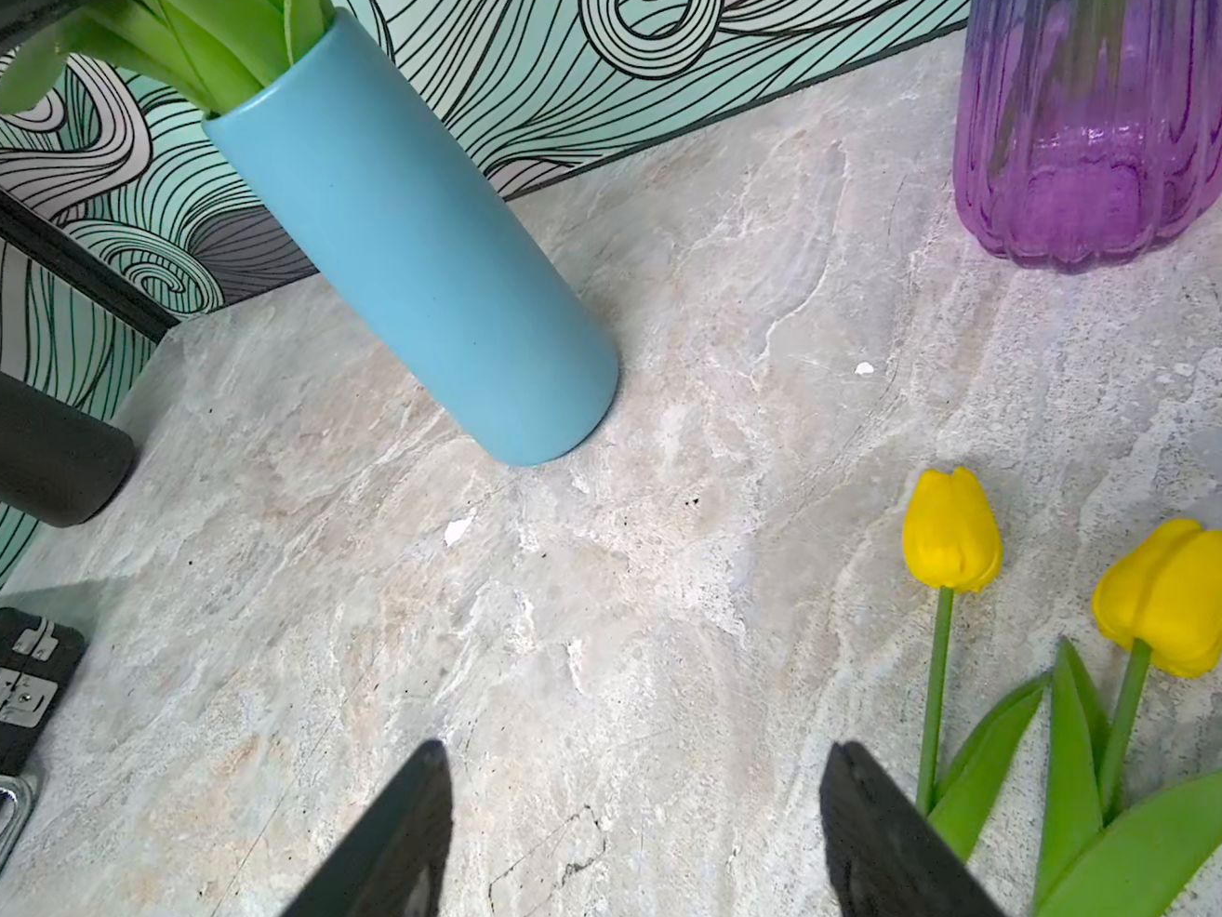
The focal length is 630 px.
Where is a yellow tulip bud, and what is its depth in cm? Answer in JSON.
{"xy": [1173, 591], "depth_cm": 19.3}
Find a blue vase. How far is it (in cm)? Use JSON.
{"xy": [336, 145], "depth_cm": 24.1}
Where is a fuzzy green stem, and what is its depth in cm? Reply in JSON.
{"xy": [943, 606], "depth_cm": 23.3}
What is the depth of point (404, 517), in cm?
41.6
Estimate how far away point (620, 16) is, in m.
0.491
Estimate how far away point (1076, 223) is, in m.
0.271
